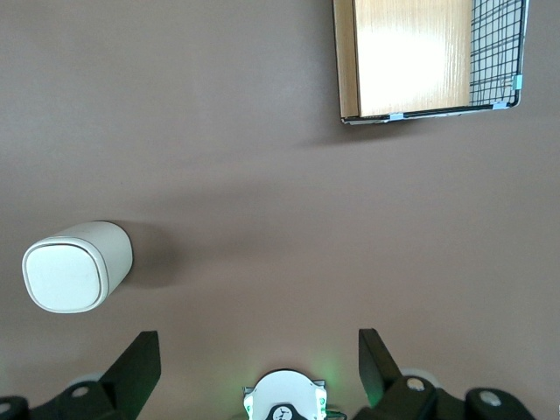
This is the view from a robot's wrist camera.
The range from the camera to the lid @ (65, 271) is 0.541 m.
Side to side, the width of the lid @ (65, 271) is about 0.131 m.
